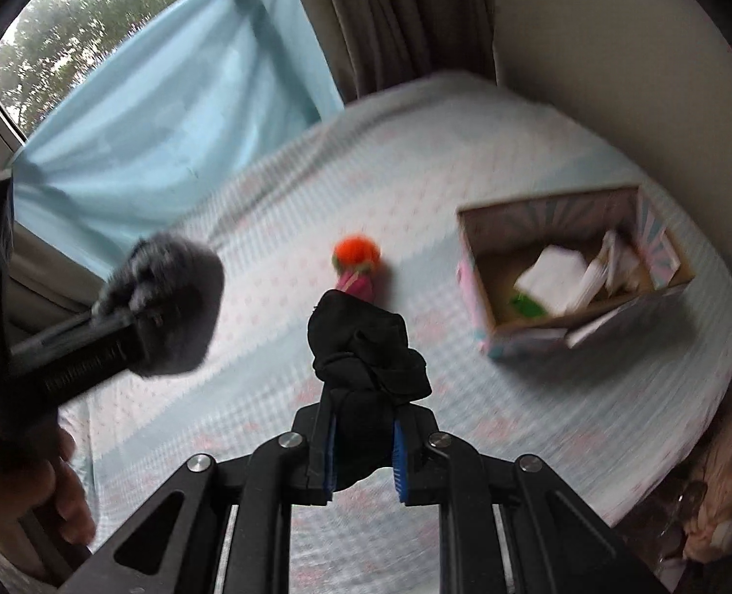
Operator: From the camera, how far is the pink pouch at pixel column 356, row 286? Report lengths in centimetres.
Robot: Roughly 40.5 cm.
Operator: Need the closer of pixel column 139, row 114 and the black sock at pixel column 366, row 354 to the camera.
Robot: The black sock at pixel column 366, row 354.
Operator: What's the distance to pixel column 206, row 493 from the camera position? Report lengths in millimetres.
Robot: Roughly 54 mm.
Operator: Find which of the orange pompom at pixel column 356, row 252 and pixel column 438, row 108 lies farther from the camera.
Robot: Pixel column 438, row 108.
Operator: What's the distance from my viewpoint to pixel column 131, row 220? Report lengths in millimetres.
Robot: Roughly 779 mm.
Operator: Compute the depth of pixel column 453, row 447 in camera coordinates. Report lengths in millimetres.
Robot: Roughly 75 mm.
